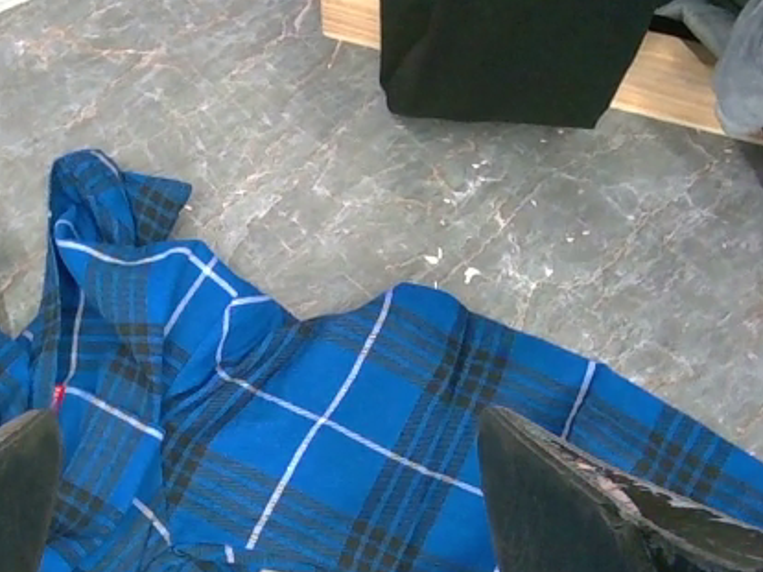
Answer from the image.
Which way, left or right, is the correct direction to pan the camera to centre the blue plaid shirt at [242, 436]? left
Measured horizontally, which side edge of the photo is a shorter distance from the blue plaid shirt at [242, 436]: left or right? left
